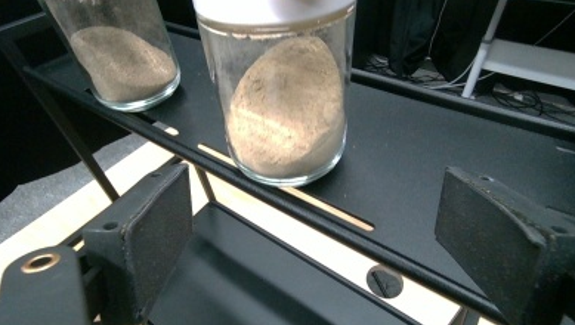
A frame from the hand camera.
[request] How much distance separates the camera from the surface at (475, 145)?
[reply] 6.6 inches
[request] How much distance separates the camera from the surface at (450, 48)?
[reply] 90.9 inches
[request] How much distance separates the camera from the surface at (231, 161)?
[reply] 6.6 inches
[request] How much distance separates the camera from the surface at (136, 83)?
[reply] 7.8 inches
[request] How much distance separates the camera from the surface at (308, 160)?
[reply] 5.5 inches
[request] How much distance separates the camera from the surface at (212, 290)?
[reply] 16.2 inches
[request] What's the camera depth reading for the surface at (325, 176)?
[reply] 6.2 inches
[request] Find the real distance, not the image one, between the surface at (325, 176) and the surface at (136, 83).
[reply] 5.2 inches
